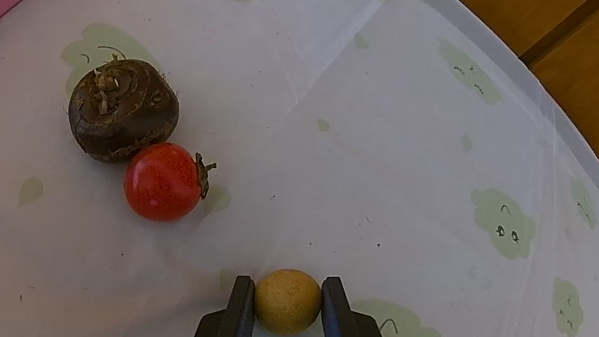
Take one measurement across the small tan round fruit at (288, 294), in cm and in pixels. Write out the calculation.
Real size ≈ 2.4 cm
Edges: (288, 268), (288, 336)
Size in pixels = 336 - 268 = 68 px
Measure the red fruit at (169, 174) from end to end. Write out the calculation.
Real size ≈ 2.8 cm
Edges: (148, 219), (183, 147)
Size in pixels = √((183 - 148)² + (219 - 147)²) = 80 px
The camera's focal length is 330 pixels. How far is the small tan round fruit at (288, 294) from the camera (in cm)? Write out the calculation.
Distance from the camera = focal length × real size / size in pixels = 330 × 2.4 / 68 = 11.6 cm
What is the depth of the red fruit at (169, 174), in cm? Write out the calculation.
Distance from the camera = focal length × real size / size in pixels = 330 × 2.8 / 80 = 11.5 cm
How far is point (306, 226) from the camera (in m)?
0.138
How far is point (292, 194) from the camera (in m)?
0.140
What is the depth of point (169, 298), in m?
0.111
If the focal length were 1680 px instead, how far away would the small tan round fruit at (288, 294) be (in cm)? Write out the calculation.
Distance from the camera = focal length × real size / size in pixels = 1680 × 2.4 / 68 = 59.3 cm
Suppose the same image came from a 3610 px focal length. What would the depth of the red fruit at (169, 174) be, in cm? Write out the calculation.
Distance from the camera = focal length × real size / size in pixels = 3610 × 2.8 / 80 = 126.3 cm
